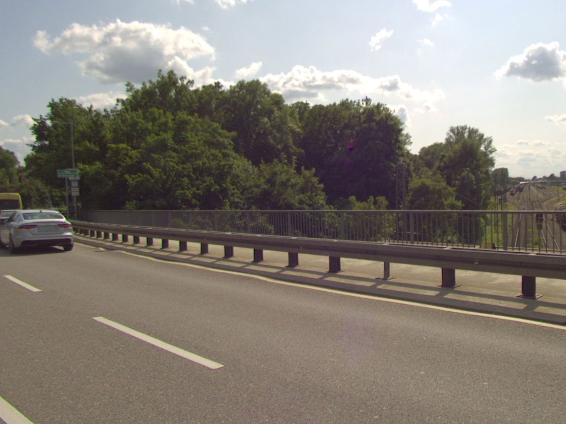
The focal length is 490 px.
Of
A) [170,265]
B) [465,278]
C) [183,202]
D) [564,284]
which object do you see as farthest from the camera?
[183,202]

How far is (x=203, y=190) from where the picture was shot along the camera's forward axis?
3981cm

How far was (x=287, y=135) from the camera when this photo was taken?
61.0m

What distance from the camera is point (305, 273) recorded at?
10.1m

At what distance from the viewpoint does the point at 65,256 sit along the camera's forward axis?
16.6 metres

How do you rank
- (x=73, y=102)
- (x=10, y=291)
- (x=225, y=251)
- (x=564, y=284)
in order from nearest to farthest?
1. (x=564, y=284)
2. (x=10, y=291)
3. (x=225, y=251)
4. (x=73, y=102)

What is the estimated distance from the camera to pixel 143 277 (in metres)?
11.0

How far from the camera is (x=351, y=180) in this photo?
212 ft

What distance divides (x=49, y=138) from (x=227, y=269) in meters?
49.5

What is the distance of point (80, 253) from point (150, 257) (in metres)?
3.88

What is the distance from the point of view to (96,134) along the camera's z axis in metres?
44.8

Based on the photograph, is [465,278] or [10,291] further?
[10,291]

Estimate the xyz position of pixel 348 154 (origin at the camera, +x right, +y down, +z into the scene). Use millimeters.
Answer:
(9378, -7889, 68751)

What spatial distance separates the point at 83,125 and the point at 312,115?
30609 millimetres

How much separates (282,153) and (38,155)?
2822 centimetres

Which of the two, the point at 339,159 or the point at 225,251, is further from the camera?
the point at 339,159

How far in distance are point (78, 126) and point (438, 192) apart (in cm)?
3507

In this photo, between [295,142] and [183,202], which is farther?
[295,142]

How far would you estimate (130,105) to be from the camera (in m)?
60.7

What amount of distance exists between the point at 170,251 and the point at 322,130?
57613mm

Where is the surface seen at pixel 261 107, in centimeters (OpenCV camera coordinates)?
(-268, -1279, 6215)

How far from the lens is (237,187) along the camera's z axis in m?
42.6

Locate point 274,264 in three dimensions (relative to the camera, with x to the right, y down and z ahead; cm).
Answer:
(-17, 118, 1145)
